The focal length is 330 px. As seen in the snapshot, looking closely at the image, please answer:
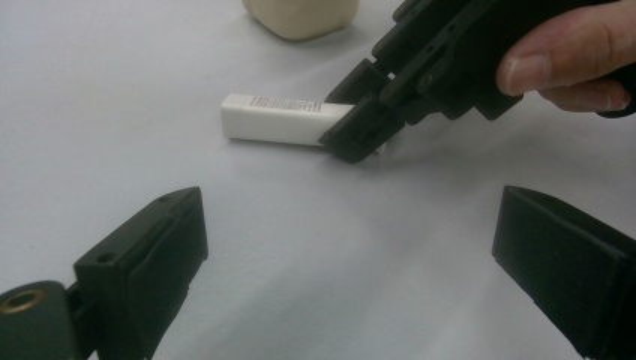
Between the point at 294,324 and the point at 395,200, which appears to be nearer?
the point at 294,324

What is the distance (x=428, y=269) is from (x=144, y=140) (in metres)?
0.164

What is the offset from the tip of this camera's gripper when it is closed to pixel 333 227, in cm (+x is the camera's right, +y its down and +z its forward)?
(-0.2, 1.5, 4.1)

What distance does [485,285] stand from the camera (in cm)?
14.1

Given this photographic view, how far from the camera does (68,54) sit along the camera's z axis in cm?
23.1

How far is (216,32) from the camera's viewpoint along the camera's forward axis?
263 millimetres

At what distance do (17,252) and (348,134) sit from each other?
154mm

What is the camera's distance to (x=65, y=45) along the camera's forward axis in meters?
0.237

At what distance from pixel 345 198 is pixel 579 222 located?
10.5 cm

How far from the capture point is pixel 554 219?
0.237 ft

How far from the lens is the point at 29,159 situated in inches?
6.65

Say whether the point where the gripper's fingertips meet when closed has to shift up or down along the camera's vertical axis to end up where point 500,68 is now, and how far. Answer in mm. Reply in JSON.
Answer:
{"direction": "up", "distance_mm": 47}

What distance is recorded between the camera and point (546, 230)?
74mm

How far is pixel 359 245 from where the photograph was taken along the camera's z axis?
0.150m

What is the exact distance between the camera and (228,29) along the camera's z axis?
267 mm

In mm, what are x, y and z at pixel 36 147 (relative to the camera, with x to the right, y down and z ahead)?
(-152, -18, 174)

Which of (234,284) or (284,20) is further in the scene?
(284,20)

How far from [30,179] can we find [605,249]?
22.2 cm

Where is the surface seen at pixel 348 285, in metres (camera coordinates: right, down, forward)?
(0.013, 0.044, 0.137)

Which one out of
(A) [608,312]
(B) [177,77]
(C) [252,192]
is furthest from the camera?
(B) [177,77]

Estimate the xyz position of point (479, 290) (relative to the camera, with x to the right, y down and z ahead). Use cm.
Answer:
(6.9, 4.7, 13.9)

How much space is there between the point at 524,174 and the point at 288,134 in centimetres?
13.5

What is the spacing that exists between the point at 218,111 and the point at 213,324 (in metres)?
0.127

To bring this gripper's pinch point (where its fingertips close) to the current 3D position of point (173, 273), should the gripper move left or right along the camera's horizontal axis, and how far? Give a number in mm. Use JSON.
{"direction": "left", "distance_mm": 43}

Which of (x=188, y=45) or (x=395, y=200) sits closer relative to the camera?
(x=395, y=200)

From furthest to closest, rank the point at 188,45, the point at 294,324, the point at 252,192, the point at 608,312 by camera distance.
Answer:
the point at 188,45 → the point at 252,192 → the point at 294,324 → the point at 608,312

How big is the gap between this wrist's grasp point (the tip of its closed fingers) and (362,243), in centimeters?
4.4
